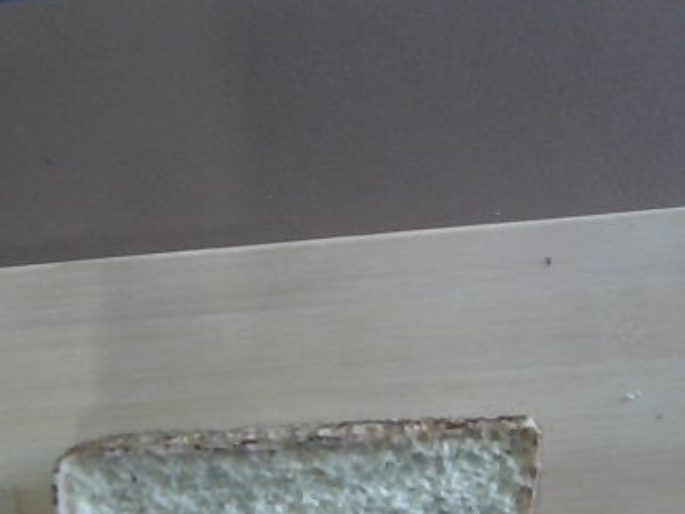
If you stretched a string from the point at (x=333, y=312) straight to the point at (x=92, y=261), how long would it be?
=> 2.5 inches
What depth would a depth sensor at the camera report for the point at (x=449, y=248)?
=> I'd estimate 8.1 inches.
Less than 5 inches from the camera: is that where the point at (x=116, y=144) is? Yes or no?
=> No
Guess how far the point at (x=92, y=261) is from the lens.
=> Around 8.6 inches.
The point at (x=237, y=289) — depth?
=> That's 8.4 inches.
